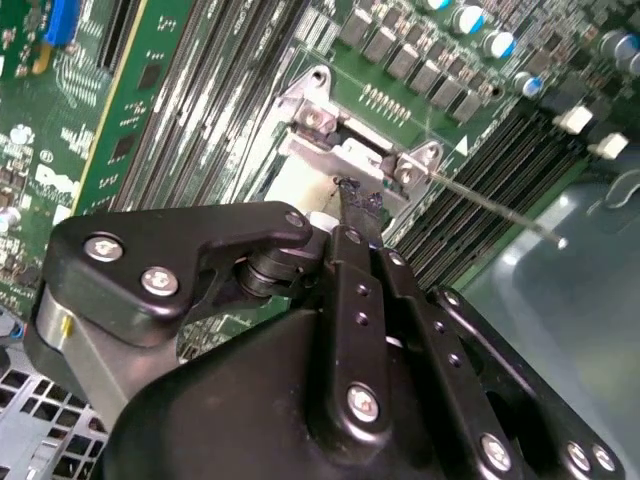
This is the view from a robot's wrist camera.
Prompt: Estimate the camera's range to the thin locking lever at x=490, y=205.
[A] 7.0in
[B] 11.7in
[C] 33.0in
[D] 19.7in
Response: A

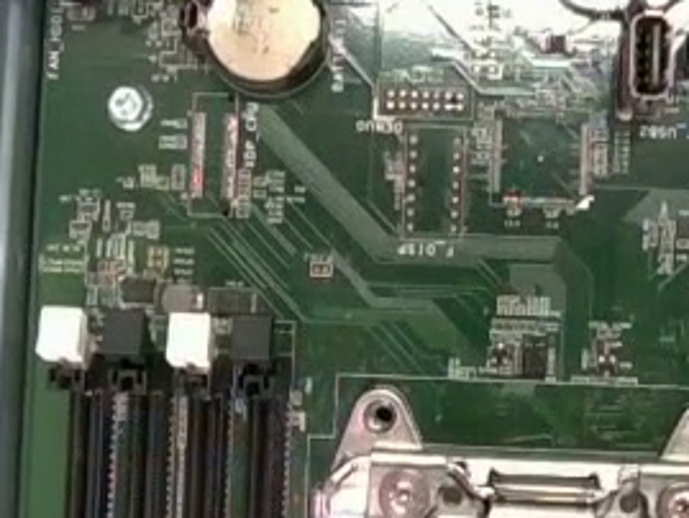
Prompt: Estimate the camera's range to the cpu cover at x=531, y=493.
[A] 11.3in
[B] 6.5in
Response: B

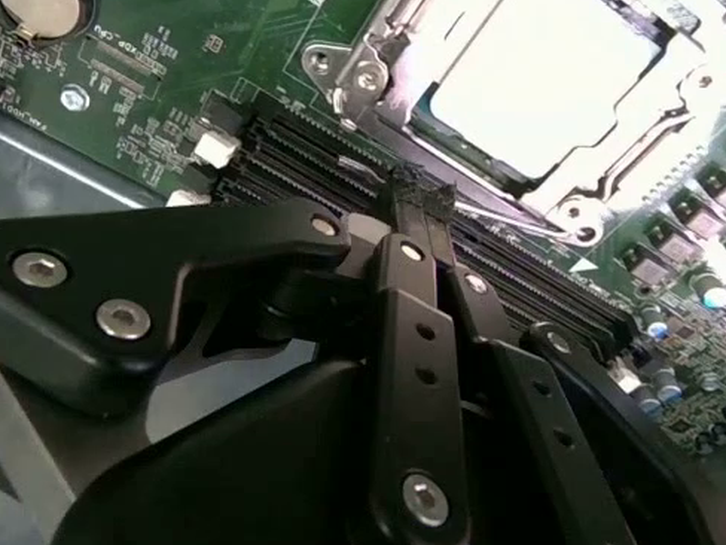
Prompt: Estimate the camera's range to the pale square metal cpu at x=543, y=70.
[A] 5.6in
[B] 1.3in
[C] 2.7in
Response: A

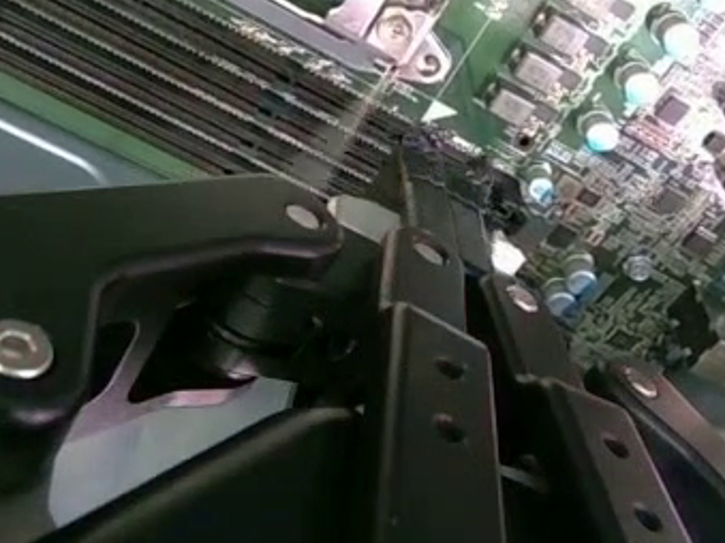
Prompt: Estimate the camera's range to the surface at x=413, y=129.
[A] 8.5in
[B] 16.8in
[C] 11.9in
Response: A

